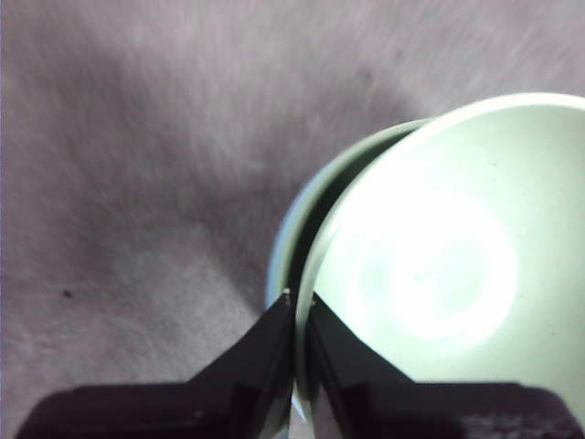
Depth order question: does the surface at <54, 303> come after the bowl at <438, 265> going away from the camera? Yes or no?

Yes.

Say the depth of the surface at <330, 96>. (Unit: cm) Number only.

23.5

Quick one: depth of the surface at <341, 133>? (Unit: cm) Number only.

23.3

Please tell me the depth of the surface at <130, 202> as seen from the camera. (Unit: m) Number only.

0.203

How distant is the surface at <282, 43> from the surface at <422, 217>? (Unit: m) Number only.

0.139

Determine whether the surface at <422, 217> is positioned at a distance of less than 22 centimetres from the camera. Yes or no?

Yes.

